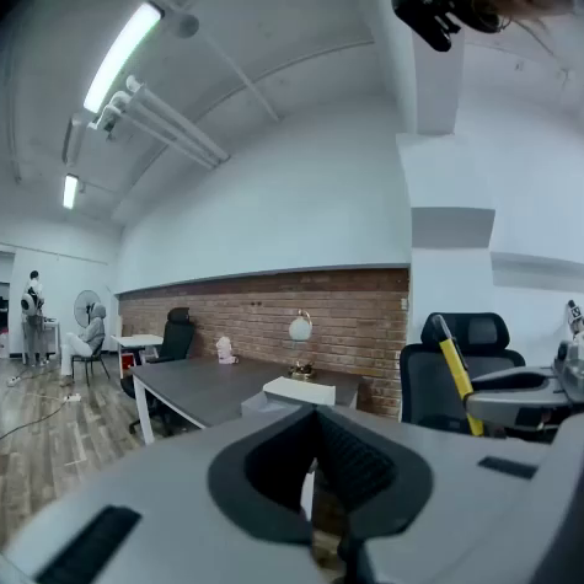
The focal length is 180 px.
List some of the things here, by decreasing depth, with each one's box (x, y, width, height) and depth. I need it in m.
- black office chair: [120, 307, 74, 127], 1.583 m
- table lamp: [289, 309, 25, 71], 1.077 m
- white box: [263, 377, 73, 27], 0.684 m
- black office chair: [400, 314, 125, 120], 0.656 m

